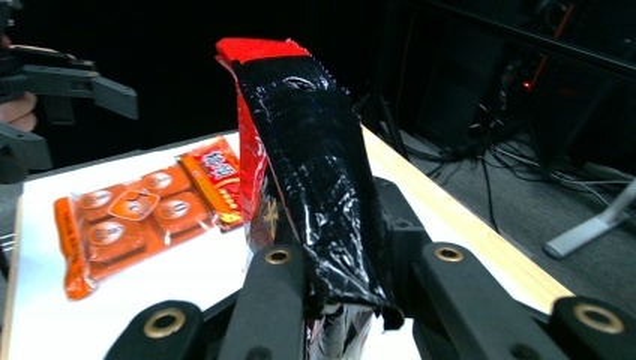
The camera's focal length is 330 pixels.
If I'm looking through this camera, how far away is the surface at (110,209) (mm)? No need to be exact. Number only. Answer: 416
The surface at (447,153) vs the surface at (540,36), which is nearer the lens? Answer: surface at (540,36)
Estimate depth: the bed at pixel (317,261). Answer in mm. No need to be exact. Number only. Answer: no bed visible
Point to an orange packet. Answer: (138,215)
